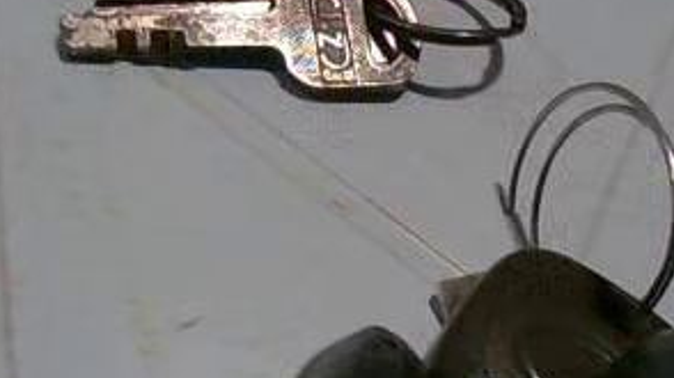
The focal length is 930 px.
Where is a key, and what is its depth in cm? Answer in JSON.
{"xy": [312, 21], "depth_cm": 13.2}
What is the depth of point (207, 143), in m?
0.123
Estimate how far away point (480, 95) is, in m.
0.143
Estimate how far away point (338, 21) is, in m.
0.133
